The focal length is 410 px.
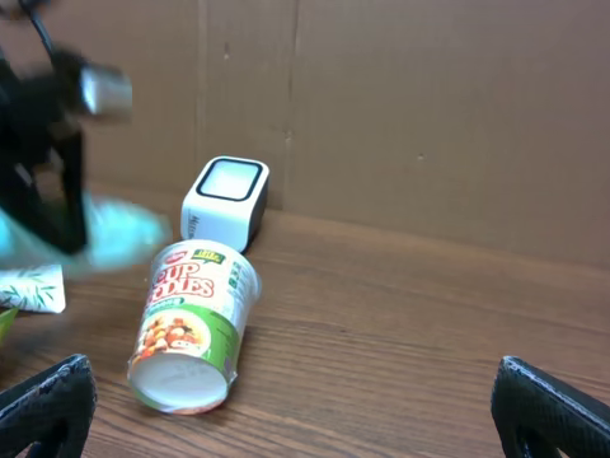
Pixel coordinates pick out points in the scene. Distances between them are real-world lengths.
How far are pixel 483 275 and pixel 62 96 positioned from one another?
50.0 centimetres

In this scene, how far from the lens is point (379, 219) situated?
64.1cm

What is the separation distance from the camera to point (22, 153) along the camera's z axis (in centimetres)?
22.1

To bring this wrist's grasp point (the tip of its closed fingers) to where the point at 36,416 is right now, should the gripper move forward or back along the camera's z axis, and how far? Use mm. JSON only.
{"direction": "back", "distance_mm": 22}

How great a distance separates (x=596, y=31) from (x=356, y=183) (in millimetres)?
340

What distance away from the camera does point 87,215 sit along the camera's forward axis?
26.7cm

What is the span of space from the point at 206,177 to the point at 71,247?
0.999ft

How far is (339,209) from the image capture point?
2.127 feet

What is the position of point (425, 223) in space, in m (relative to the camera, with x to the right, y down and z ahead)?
(0.181, -0.009, 0.628)

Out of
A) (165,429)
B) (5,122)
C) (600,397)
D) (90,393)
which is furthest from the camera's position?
(600,397)

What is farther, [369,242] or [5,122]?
[369,242]

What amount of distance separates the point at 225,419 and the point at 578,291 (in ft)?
1.51

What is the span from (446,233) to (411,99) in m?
0.20

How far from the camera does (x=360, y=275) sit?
0.51m

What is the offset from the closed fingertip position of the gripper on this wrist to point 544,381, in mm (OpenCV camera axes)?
(48, -6, -16)

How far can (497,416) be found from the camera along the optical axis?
94 mm

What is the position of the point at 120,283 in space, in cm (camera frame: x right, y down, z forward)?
(-20.1, 5.9, 44.0)

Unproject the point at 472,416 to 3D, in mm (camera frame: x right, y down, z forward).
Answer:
(131, 147, 327)

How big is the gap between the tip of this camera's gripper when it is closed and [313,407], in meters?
0.25

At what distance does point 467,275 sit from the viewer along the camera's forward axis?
0.53 meters

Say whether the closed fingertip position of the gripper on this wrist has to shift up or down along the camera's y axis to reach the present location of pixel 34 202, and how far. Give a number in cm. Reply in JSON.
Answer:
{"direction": "up", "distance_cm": 4.9}

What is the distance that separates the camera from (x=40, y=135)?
8.85 inches

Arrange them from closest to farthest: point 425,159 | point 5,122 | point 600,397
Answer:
point 5,122 < point 600,397 < point 425,159

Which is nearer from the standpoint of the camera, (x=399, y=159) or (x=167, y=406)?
(x=167, y=406)

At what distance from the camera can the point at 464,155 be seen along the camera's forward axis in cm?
57.8

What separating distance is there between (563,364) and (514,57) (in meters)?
0.36

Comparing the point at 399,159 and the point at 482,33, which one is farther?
the point at 399,159
